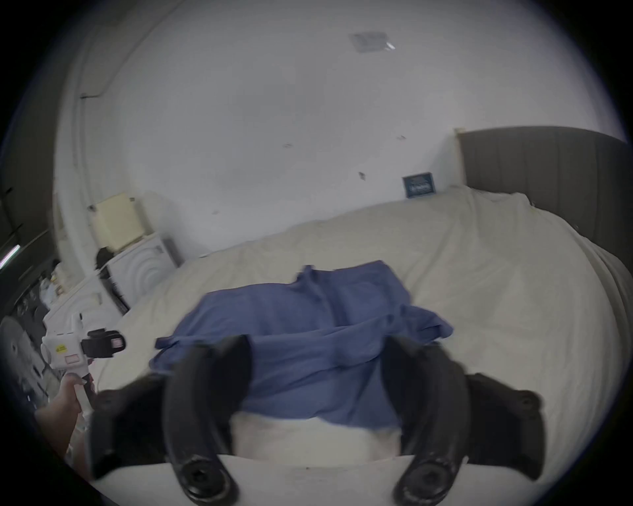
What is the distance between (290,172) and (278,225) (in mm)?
340

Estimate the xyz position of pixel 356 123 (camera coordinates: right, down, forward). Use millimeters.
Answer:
(210, -683, 821)

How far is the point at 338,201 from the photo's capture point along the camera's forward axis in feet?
3.372

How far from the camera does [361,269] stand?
426 millimetres

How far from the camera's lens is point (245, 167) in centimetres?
101.0

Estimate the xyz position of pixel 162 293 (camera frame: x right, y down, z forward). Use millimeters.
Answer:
(-828, 218, 774)

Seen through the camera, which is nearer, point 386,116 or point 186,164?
point 386,116

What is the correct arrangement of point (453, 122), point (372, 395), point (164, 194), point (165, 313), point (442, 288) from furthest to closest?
1. point (164, 194)
2. point (453, 122)
3. point (165, 313)
4. point (442, 288)
5. point (372, 395)

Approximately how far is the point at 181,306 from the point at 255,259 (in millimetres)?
364

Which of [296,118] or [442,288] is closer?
[442,288]

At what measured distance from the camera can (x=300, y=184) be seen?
101.6cm

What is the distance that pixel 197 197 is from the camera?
1.144 meters

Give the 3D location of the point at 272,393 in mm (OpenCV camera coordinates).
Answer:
(-65, 206, 221)

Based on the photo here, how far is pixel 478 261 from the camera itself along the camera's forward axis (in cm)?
30.3

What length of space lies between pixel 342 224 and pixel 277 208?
0.471 metres

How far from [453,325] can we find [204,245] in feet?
5.117

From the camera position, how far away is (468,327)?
205 mm

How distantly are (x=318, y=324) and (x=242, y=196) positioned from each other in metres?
1.034

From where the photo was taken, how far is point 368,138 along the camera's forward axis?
0.850m

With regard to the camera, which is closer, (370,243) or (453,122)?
(370,243)

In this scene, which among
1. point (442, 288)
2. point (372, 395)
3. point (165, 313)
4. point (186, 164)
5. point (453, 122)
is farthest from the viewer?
point (186, 164)

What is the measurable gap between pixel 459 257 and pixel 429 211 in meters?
0.362

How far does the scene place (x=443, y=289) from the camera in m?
0.288
